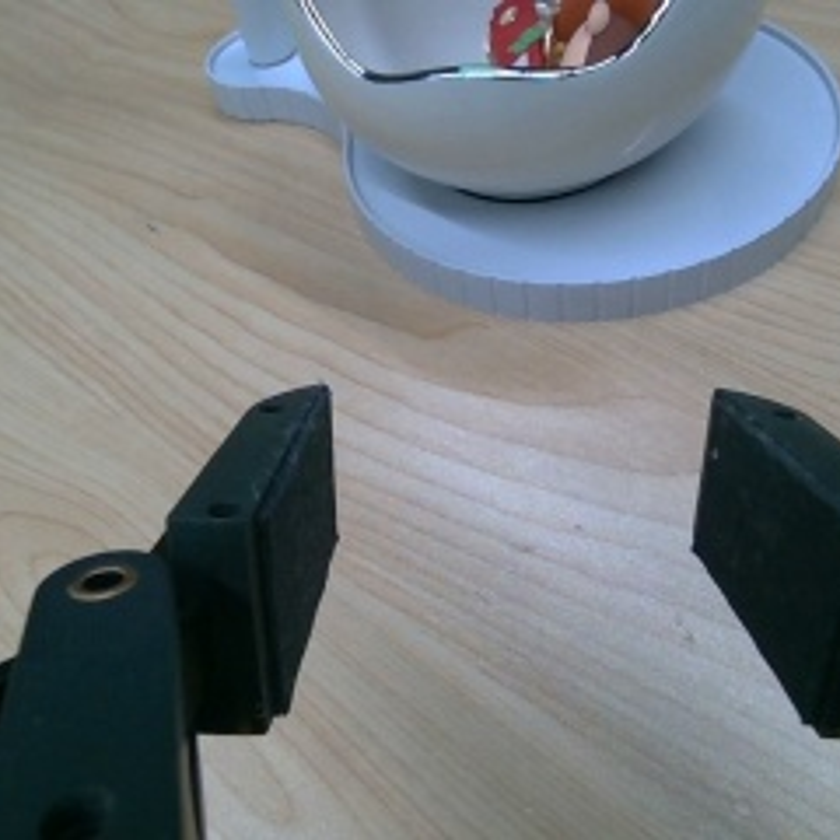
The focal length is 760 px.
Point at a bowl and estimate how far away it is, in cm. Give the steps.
Position in the image: (502, 131)
Opposite edges: (323, 99), (708, 99)
Apparent size = 708 - 323 = 385 px
True size ~ 10.5 cm
Depth = focal length * true size / apparent size = 760 * 10.5 / 385 = 20.7 cm
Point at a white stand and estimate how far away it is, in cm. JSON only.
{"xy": [624, 250], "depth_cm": 22.0}
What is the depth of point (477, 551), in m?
0.187
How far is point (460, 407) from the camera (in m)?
0.213
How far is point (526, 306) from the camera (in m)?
0.224
